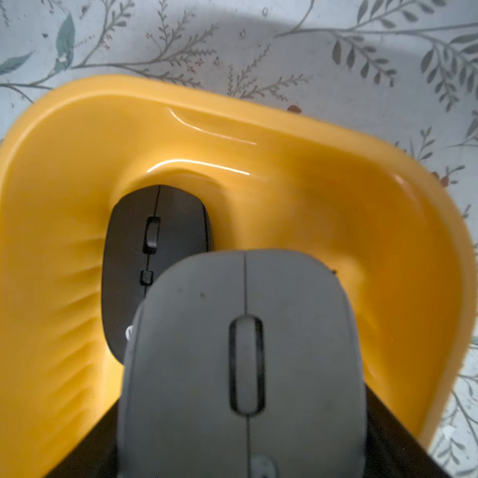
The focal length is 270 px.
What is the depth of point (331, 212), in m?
0.141
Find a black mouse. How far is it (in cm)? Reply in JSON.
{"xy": [158, 231], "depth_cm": 13.3}
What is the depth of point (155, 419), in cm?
6.2
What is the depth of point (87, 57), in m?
0.150
